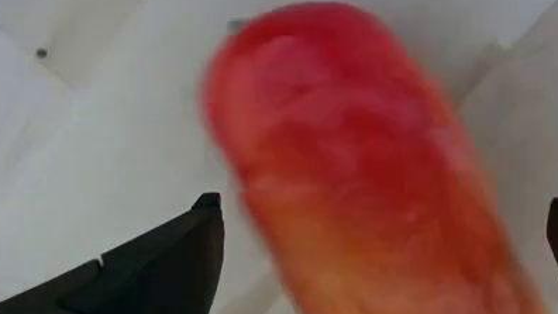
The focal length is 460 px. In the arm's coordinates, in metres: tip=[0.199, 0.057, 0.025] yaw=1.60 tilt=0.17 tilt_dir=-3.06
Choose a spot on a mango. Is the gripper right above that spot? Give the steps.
Mango: at (368, 187)
Going straight down, the gripper lands at: (385, 215)
Gap right in the picture ≈ -0.004 m
Gap up in the picture ≈ 0.009 m
Picture right, in the arm's axes = (cos(yaw), sin(yaw)) = (cos(1.60), sin(1.60)) = (-0.029, 1.000)
Picture up, in the arm's axes = (-sin(yaw), cos(yaw)) = (-1.000, -0.029)
Move = gap right · picture right + gap up · picture up = -0.004 · (-0.029, 1.000) + 0.009 · (-1.000, -0.029) = (-0.009, -0.004) m
New position = tip + move = (0.199, 0.057) + (-0.009, -0.004) = (0.190, 0.053) m
Distance to move = √((-0.009)² + (-0.004)²) = 0.010 m
Lined up (within 0.02 m)? 0.010 < 0.02, so yes
